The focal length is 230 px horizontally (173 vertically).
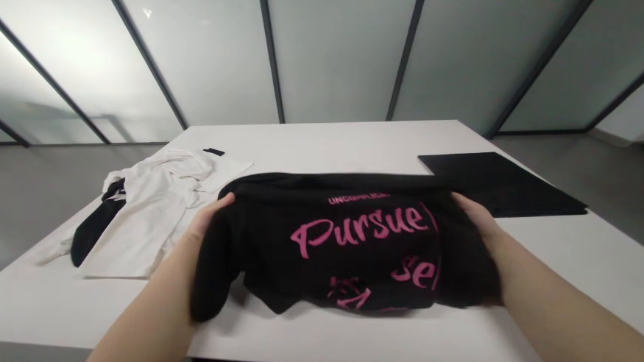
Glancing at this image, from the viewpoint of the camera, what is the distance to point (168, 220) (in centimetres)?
48.8

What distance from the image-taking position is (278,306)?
0.333m

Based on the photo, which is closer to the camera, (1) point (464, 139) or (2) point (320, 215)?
(2) point (320, 215)

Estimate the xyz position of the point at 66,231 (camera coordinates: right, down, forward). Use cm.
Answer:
(-58.2, 15.3, 46.4)

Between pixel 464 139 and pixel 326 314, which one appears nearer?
pixel 326 314

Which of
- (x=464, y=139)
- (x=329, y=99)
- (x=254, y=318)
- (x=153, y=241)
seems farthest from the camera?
(x=329, y=99)

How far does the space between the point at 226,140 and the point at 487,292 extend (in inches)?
35.80

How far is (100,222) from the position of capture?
0.472m

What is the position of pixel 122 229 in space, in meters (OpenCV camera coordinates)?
(-0.425, 0.138, 0.446)

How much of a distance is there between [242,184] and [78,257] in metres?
0.409

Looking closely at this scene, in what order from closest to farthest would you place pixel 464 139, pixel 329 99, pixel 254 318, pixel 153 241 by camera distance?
pixel 254 318
pixel 153 241
pixel 464 139
pixel 329 99

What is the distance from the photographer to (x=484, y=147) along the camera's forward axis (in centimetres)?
83.3

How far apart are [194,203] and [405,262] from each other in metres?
0.501

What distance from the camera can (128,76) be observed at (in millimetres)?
1829

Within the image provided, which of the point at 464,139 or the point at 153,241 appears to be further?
the point at 464,139

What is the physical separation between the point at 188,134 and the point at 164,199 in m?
0.524

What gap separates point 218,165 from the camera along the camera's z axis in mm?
729

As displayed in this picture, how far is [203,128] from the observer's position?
0.970m

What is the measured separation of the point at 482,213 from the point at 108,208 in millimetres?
781

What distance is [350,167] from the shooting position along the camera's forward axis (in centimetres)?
69.7

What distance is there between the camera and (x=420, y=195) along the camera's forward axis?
389mm

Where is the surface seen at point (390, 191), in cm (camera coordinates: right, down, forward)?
(10.9, 2.2, 38.2)

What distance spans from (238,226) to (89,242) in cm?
38.0
